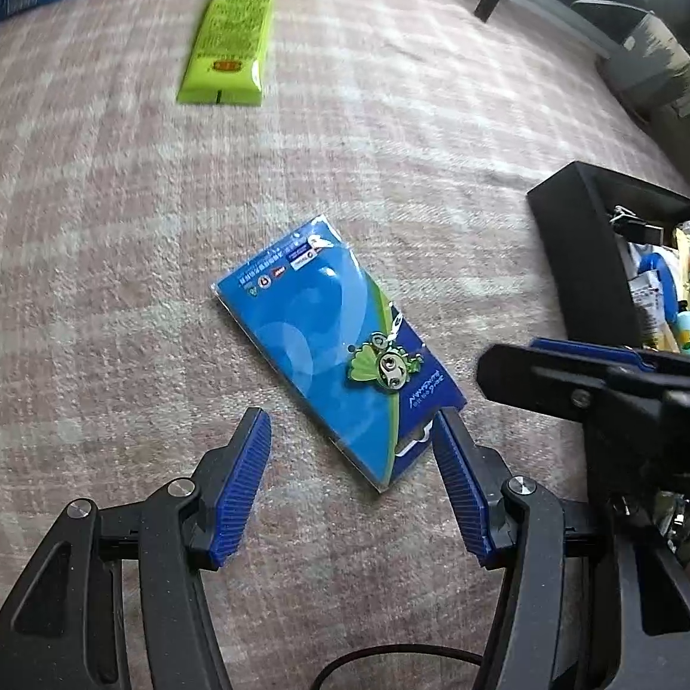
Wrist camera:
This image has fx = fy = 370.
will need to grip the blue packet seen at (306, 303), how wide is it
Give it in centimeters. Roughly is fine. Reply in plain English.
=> The estimated width of the blue packet seen at (306, 303) is 5 centimeters.
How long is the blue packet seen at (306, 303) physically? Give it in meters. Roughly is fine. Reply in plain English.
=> The overall length of the blue packet seen at (306, 303) works out to 0.09 meters.
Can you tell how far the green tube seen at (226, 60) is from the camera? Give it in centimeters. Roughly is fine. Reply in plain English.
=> Along the camera's viewing axis, the green tube seen at (226, 60) is 13 centimeters out.
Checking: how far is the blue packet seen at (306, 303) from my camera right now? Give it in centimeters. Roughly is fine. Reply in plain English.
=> Along the camera's viewing axis, the blue packet seen at (306, 303) is 13 centimeters out.
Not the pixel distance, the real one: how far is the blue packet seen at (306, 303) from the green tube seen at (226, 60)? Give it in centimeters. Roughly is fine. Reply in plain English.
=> Straight-line distance, the blue packet seen at (306, 303) to the green tube seen at (226, 60): 12 centimeters.
